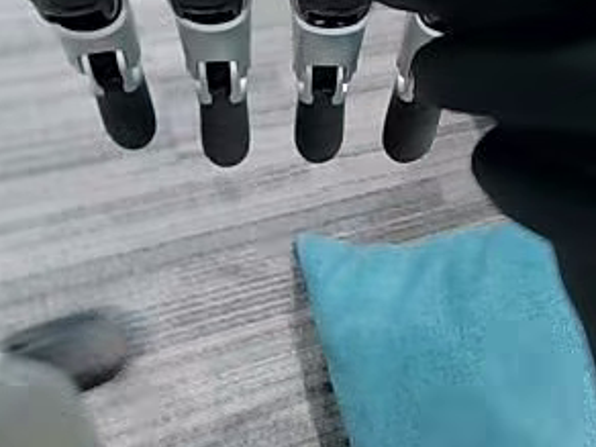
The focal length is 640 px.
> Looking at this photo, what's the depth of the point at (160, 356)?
540 millimeters
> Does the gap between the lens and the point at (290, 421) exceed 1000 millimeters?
no
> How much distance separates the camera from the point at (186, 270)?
569 millimeters
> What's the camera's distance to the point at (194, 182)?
598 millimeters
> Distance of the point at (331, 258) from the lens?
575 millimeters
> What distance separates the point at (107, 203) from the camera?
577 millimeters
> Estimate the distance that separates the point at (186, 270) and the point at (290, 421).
161 millimeters
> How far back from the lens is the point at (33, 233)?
556 millimeters
